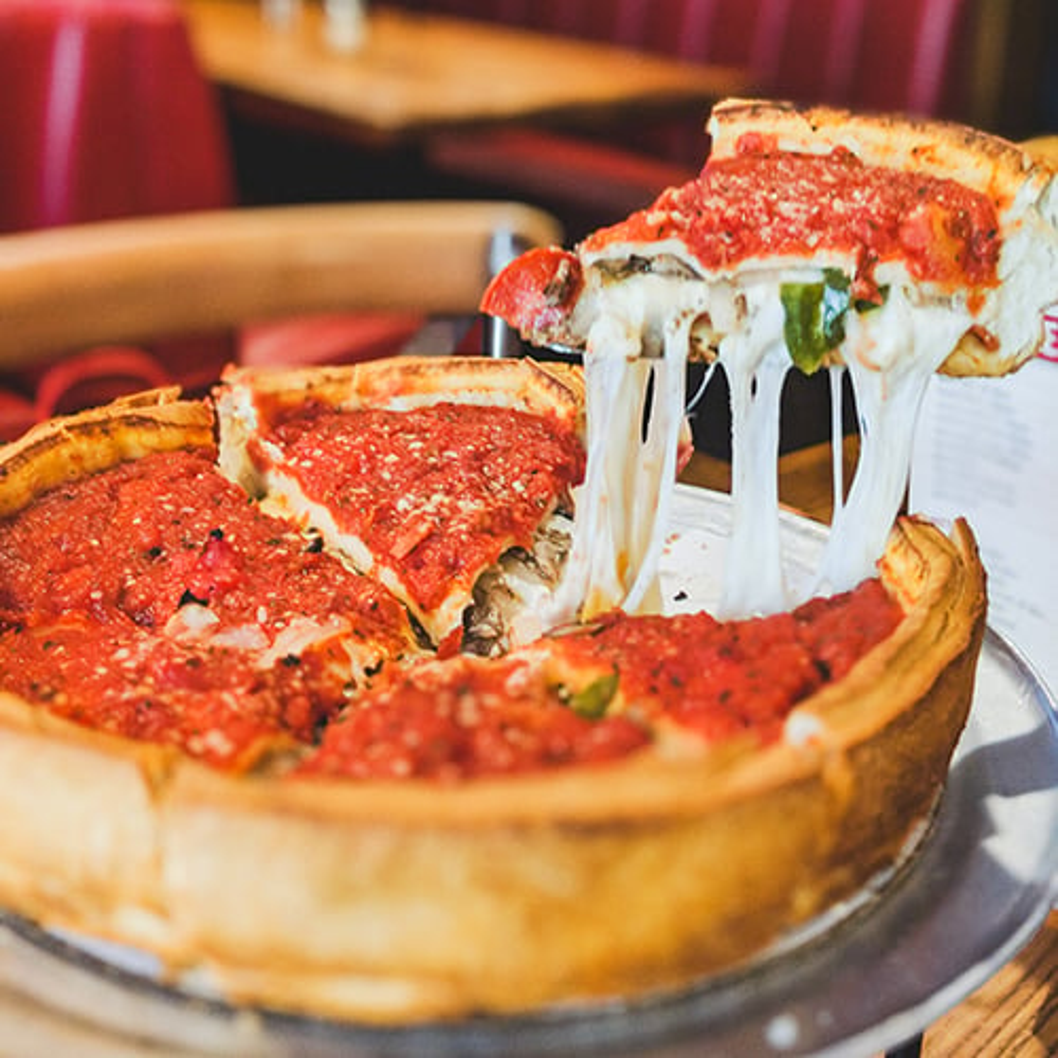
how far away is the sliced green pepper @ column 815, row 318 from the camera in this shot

20.3 inches

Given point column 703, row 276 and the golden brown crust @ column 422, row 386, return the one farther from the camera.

The golden brown crust @ column 422, row 386

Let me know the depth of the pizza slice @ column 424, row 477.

23.9 inches

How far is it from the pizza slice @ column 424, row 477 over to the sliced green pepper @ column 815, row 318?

5.5 inches

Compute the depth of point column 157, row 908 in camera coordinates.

17.1 inches

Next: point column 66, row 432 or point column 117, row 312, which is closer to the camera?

Point column 66, row 432

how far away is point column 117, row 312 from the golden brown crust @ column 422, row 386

8.5 inches

